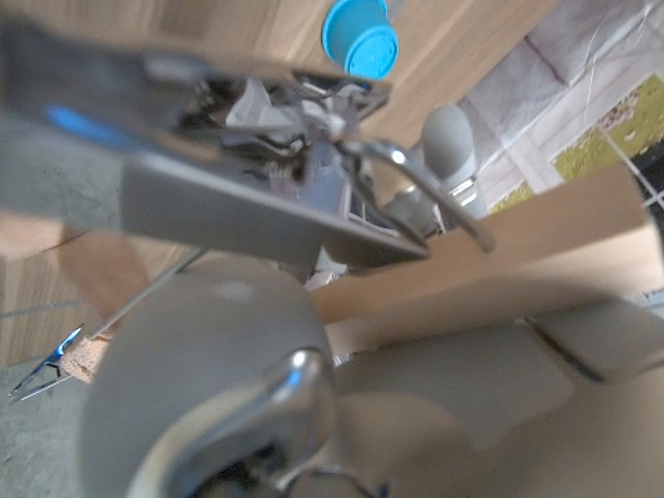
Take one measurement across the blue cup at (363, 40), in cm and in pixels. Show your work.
Actual span ≈ 7.7 cm
Endpoints: (321, 40), (397, 40)
Apparent span = 397 - 321 = 76 px
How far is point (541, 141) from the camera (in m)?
0.491
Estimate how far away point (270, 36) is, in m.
0.284
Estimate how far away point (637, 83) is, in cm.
40.5
